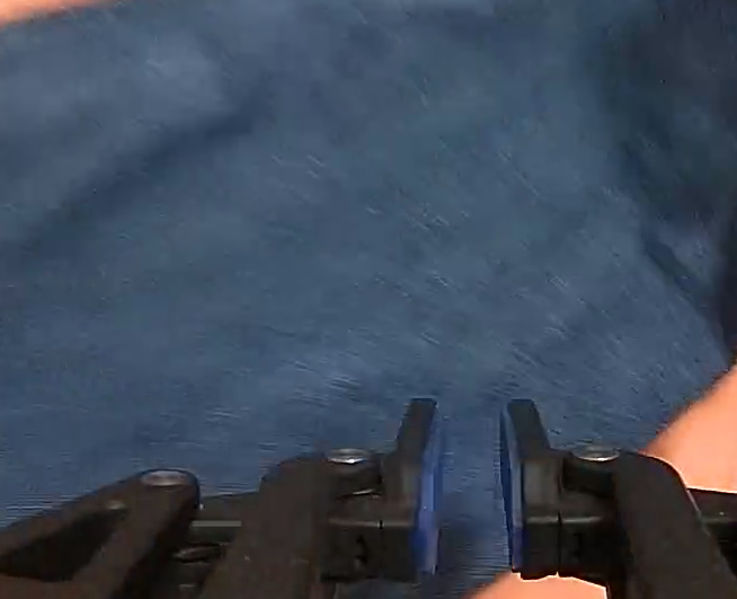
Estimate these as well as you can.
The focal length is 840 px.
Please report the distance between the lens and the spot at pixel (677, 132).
about 23.8 cm
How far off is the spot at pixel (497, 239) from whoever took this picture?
about 23.0 cm
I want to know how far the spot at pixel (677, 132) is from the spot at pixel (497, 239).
about 6.7 cm
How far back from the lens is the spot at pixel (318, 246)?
about 22.5 cm
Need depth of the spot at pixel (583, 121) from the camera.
about 25.5 cm
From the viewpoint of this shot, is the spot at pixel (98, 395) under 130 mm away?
no
